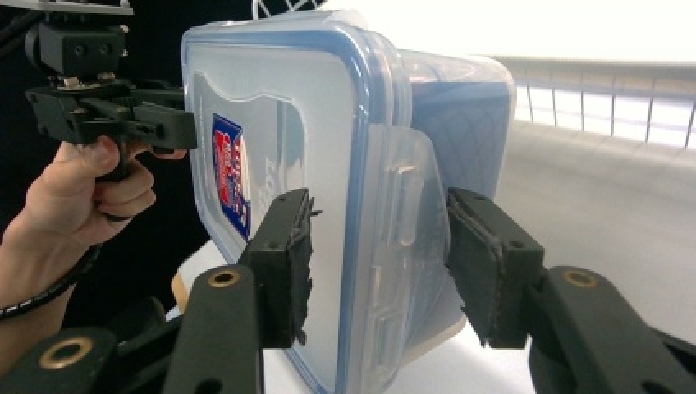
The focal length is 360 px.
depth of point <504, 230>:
0.078 meters
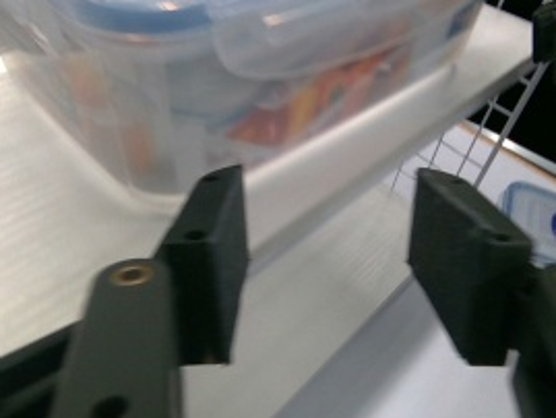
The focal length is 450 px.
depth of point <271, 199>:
0.144 meters
